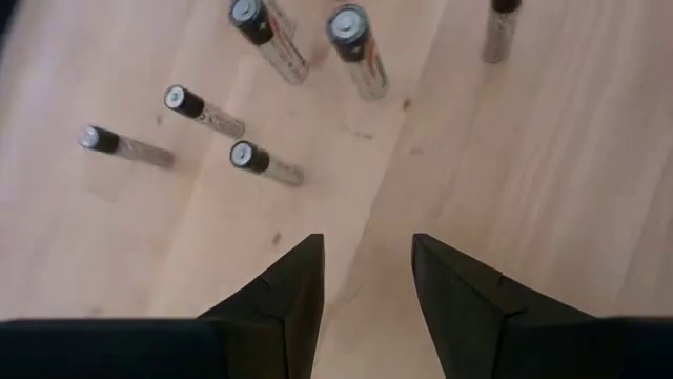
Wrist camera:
### what's the side-to-side gap from the fingers to the silvery battery at column 183, row 101
Report lengths in cm.
It's 7.3cm to the left.

### Camera frame question: should the TCP go up or down to point at the silvery battery at column 183, row 101?
Camera frame says up.

### In gripper-forward terms, how far away is the silvery battery at column 183, row 101 from the tips (cm)?
Around 4.4cm to go.

